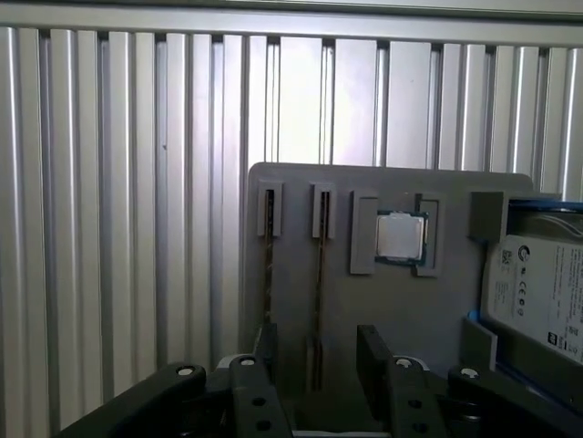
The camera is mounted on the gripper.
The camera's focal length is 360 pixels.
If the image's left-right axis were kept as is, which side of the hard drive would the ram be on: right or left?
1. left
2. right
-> 1
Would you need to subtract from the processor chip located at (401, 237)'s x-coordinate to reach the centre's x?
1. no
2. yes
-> 2
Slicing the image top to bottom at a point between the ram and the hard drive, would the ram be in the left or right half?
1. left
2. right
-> 1
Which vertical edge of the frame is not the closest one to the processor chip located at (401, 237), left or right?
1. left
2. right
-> 1
